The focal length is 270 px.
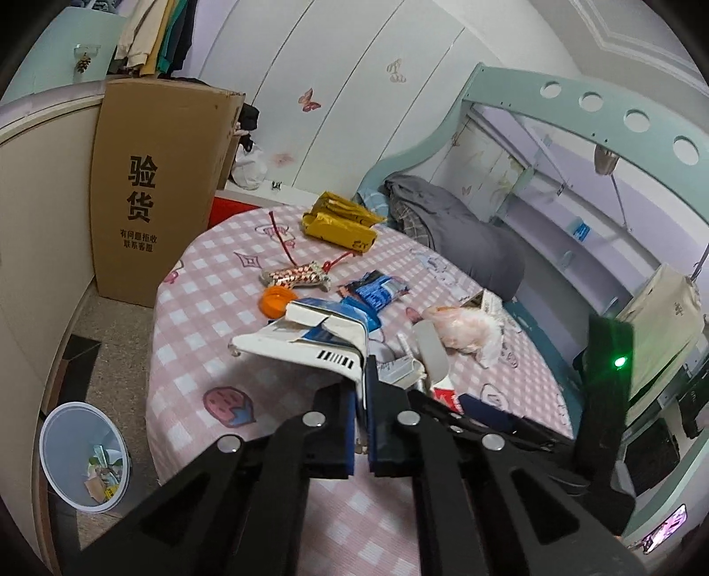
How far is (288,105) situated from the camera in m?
1.13

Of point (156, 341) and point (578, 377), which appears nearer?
point (156, 341)

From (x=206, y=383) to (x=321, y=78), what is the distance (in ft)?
4.91

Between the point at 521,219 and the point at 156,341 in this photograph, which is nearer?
the point at 156,341

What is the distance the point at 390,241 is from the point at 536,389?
13.77 inches

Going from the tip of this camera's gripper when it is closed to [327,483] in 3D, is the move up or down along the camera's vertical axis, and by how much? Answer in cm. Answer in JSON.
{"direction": "down", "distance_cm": 7.3}

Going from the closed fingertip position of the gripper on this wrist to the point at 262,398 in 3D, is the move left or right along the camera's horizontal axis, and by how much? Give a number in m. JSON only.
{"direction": "left", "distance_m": 0.058}

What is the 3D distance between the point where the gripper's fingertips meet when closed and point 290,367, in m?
0.07

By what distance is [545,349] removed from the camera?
1300 millimetres

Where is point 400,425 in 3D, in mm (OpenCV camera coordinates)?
(13, 37, 72)

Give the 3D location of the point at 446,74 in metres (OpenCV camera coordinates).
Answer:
(0.536, -1.320, 1.162)

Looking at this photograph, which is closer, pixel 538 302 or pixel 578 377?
pixel 578 377

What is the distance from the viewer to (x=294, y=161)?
136.2cm

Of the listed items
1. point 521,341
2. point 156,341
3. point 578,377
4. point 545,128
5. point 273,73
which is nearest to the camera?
point 156,341

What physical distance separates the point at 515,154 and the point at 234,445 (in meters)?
2.26

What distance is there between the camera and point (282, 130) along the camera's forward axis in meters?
1.22

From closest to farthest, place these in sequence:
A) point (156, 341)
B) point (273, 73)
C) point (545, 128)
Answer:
point (156, 341) < point (273, 73) < point (545, 128)

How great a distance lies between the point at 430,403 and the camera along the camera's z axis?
15.4 centimetres

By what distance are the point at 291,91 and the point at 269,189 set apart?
0.55 meters

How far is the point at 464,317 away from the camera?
27.5 centimetres

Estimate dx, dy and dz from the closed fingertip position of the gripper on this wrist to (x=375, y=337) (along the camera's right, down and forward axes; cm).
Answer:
(1.8, 0.4, 12.3)

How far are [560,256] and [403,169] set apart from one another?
120.4cm

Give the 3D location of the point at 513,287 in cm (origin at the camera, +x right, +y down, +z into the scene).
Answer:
(92.7, -5.0, 142.5)

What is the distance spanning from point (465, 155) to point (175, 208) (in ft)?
5.62

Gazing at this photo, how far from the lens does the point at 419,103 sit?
4.191 ft

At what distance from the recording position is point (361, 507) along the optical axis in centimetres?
12.4

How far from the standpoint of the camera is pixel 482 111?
4.303 ft
